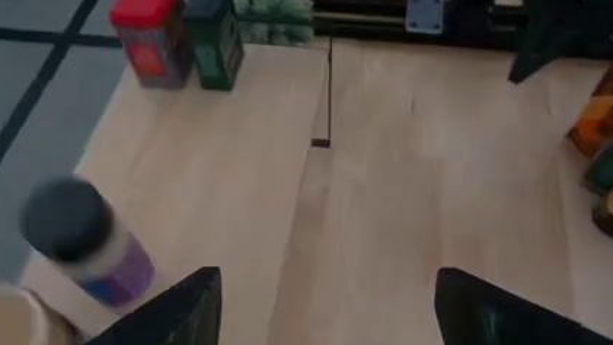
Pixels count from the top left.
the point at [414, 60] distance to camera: 678 mm
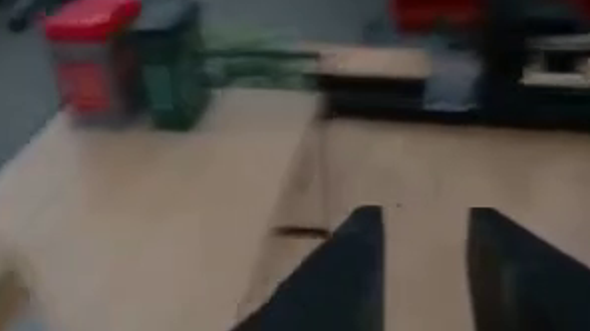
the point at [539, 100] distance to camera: 726 mm
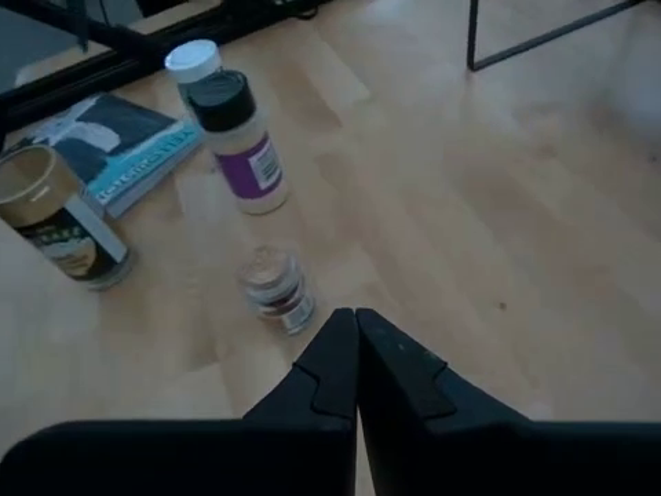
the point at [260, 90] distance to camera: 504 mm
